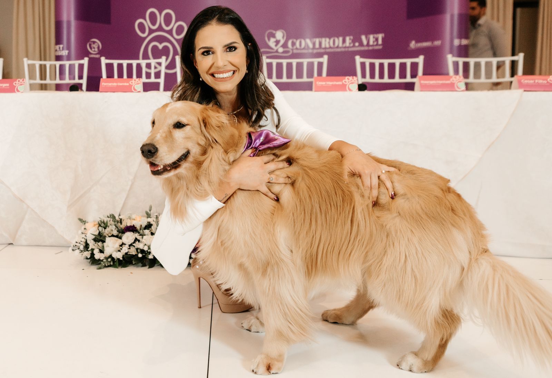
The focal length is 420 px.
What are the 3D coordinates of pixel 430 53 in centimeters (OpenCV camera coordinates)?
(243, -213, 658)

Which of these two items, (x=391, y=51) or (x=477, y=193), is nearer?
(x=477, y=193)

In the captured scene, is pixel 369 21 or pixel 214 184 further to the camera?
pixel 369 21

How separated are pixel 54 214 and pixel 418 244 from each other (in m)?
2.39

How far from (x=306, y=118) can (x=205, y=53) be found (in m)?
1.07

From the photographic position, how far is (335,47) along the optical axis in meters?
7.25

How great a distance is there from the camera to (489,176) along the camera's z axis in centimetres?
268

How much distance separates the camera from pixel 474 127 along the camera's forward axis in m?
2.63

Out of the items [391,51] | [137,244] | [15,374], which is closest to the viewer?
[15,374]

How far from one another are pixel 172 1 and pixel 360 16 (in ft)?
10.6

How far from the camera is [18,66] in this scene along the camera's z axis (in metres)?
8.02

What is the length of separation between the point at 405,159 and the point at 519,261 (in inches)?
38.7

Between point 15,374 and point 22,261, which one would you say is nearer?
point 15,374

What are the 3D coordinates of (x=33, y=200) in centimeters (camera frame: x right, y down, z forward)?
(-161, 8, 278)

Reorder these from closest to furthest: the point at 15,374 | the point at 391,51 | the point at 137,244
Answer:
1. the point at 15,374
2. the point at 137,244
3. the point at 391,51

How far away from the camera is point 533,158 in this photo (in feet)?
8.61

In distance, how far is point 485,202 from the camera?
2.71 meters

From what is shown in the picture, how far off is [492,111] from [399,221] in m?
1.59

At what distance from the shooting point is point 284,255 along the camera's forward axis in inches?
59.7

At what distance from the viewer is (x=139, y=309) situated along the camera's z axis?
6.66 feet

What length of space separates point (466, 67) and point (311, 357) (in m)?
6.65

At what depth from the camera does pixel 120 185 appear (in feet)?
9.14

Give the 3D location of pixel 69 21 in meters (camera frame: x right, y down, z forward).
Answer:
(-3.40, -2.76, 6.91)
